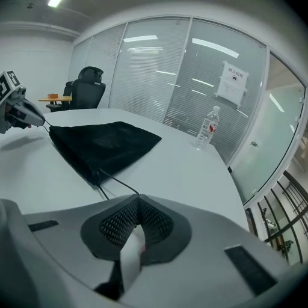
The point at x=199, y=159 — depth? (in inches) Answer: 14.1 in.
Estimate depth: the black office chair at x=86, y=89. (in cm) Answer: 62.2 cm.
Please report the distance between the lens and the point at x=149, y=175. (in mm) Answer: 197 mm.
